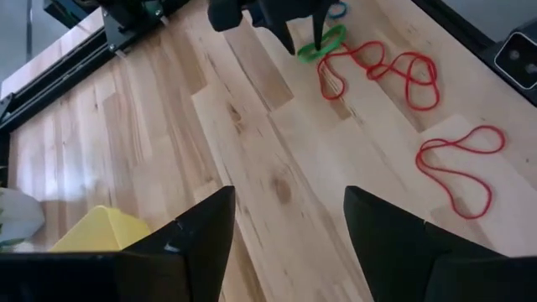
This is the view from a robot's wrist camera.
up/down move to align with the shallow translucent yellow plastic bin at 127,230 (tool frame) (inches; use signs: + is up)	-5.4
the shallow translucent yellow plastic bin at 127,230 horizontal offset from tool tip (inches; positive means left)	7.0
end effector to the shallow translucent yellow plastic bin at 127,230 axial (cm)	16.9
